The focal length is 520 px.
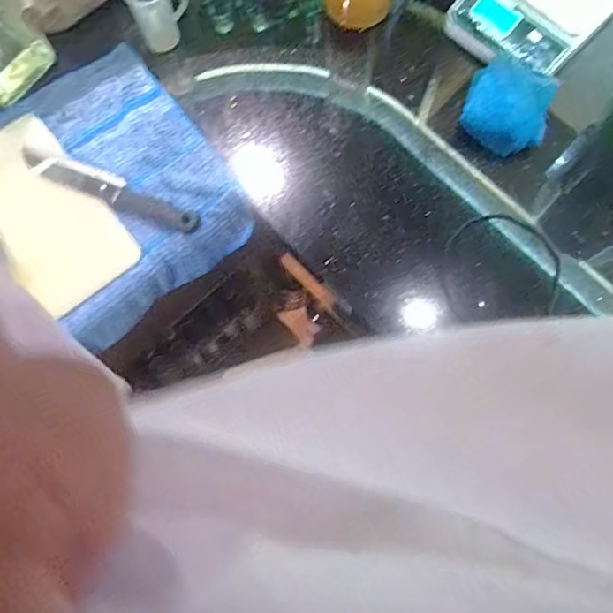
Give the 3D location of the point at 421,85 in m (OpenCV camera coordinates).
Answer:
(0.210, -0.404, 0.942)

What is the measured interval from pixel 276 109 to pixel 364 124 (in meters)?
0.182

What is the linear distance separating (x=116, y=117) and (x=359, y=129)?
516 mm

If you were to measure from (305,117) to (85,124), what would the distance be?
486 mm

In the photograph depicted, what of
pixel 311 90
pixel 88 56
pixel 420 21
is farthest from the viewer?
pixel 311 90

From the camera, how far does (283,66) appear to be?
3.252 ft

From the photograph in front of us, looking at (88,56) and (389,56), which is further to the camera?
(389,56)

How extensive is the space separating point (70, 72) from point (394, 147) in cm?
59.7

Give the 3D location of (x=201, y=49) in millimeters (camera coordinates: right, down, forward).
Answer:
(-196, -483, 968)

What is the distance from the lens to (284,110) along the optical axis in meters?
1.036

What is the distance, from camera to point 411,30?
0.884 metres

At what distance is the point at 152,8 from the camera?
2.056 ft

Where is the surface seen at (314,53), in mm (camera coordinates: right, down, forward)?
(14, -468, 954)

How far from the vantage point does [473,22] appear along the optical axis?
26.97 inches

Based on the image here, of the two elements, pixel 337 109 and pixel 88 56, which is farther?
pixel 337 109

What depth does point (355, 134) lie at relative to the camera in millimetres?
1034

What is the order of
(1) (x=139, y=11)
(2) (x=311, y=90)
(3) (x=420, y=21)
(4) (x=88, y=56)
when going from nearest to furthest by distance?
(1) (x=139, y=11)
(4) (x=88, y=56)
(3) (x=420, y=21)
(2) (x=311, y=90)

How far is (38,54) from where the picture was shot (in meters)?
0.676

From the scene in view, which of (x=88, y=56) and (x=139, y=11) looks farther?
(x=88, y=56)

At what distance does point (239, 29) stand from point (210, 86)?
128mm

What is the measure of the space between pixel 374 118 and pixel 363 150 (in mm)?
67

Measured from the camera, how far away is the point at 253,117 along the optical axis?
106.5cm

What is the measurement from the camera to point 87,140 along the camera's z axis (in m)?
0.662
